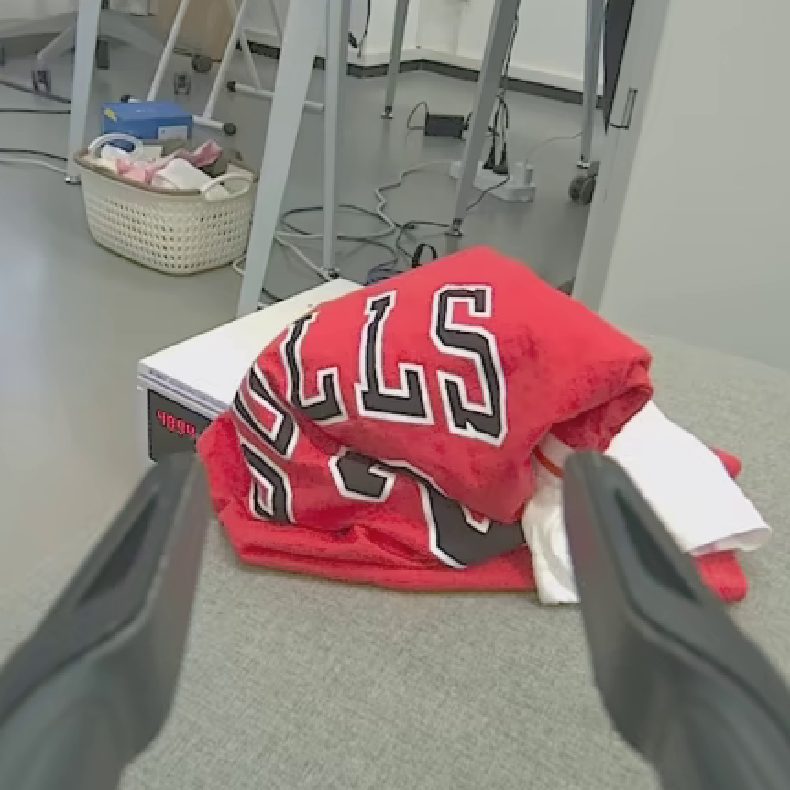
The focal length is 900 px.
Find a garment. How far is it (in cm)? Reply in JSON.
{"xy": [451, 367], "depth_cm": 30.5}
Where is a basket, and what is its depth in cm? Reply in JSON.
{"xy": [182, 230], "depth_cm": 140.7}
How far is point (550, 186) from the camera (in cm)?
220.9
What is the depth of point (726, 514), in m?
0.329
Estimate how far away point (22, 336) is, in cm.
126.2
